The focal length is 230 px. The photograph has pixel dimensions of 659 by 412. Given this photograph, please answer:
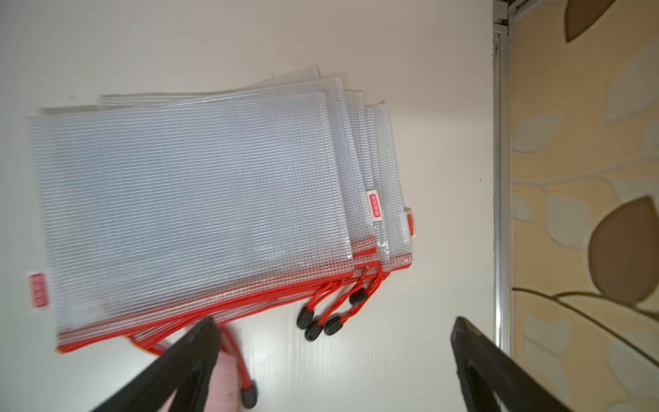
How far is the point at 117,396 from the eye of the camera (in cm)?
6.1

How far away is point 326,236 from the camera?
0.244 m

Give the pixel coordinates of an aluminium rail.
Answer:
(501,178)

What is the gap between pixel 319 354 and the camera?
0.828 feet

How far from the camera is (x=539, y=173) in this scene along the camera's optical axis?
31.7cm

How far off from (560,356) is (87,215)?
0.534 m

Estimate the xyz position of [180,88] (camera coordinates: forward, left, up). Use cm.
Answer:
(21.3, 13.8, 9.9)

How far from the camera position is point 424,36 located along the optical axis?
0.917 feet

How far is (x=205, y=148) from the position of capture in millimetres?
216

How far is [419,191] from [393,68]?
0.137m

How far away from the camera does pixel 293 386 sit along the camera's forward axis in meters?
0.246

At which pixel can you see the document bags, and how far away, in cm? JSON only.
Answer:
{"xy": [200, 200], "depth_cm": 21.5}

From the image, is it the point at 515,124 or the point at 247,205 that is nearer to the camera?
the point at 247,205

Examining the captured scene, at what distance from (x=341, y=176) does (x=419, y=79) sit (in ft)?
0.489

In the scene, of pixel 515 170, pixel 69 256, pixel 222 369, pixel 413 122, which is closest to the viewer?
pixel 69 256

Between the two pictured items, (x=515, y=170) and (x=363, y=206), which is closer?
(x=363, y=206)

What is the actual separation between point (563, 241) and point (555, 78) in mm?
194

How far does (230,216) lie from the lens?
0.221m

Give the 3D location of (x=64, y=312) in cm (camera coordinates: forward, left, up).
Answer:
(19.2, 22.2, -8.5)
